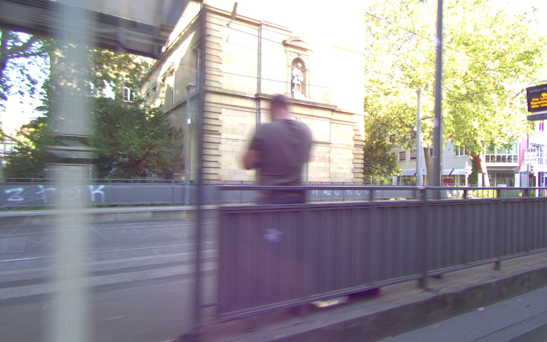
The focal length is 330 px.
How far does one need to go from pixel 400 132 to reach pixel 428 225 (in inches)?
1302

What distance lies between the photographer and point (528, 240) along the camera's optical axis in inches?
168

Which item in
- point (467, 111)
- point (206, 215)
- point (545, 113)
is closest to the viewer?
point (545, 113)

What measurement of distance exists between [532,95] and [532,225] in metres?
5.03

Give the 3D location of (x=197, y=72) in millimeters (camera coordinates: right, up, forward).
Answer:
(-469, 588, 2052)

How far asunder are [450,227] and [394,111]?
28.6m

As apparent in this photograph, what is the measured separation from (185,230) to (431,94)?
6.28 metres

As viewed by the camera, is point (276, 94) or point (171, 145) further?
point (171, 145)

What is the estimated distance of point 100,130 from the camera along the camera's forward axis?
2057 centimetres

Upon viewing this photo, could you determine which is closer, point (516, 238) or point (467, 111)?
point (516, 238)

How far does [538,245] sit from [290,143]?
4260 millimetres

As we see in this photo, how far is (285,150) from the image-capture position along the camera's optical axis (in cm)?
239

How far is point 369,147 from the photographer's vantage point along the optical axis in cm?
3979

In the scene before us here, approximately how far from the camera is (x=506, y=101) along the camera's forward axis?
3223cm

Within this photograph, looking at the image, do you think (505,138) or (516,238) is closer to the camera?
(516,238)

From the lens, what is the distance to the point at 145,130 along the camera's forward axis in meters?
19.7

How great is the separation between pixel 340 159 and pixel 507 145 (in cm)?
2483

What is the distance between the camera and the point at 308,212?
2516 mm

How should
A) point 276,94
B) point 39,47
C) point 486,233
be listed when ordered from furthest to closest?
point 486,233
point 276,94
point 39,47

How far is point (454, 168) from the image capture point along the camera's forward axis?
137 feet

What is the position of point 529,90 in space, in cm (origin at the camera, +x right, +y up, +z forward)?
(627, 190, 786)

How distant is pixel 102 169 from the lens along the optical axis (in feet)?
68.2

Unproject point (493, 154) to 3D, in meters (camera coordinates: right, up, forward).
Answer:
(26.05, 1.91, 37.98)
